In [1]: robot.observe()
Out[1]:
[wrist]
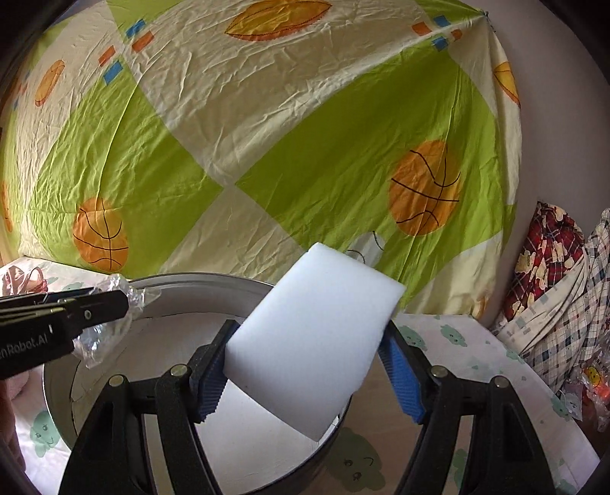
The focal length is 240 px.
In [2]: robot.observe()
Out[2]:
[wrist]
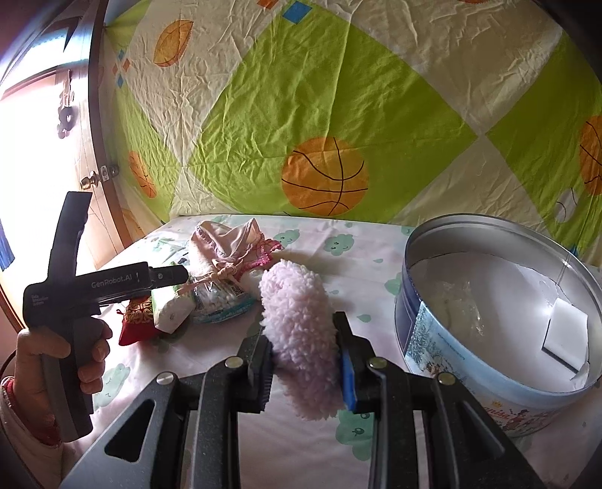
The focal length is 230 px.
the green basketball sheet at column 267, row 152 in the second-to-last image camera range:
28.3 cm
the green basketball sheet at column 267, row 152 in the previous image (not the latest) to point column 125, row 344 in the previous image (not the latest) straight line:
29.7 cm
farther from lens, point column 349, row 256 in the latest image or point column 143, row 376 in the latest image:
point column 349, row 256 in the latest image
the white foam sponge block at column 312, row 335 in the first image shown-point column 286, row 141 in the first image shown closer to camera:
the white foam sponge block at column 312, row 335 in the first image shown
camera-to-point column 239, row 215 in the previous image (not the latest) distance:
32.4 cm
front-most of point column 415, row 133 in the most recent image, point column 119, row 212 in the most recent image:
point column 415, row 133 in the most recent image
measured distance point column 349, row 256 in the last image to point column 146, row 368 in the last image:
29.0 cm
